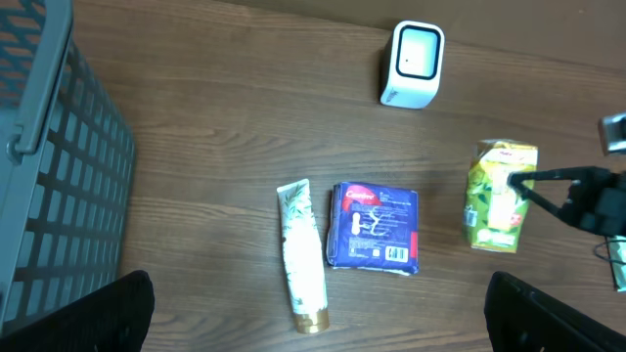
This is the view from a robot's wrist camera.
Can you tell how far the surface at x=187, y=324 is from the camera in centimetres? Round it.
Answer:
Approximately 44 centimetres.
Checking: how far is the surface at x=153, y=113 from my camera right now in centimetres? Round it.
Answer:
Approximately 51 centimetres.
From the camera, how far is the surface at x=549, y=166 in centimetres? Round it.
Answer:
Approximately 60 centimetres.
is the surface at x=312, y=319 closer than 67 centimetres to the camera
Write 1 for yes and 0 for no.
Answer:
1
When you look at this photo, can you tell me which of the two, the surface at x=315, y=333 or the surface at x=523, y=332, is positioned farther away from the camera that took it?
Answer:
The surface at x=315, y=333.
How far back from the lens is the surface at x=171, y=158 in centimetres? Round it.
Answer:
Approximately 50 centimetres.
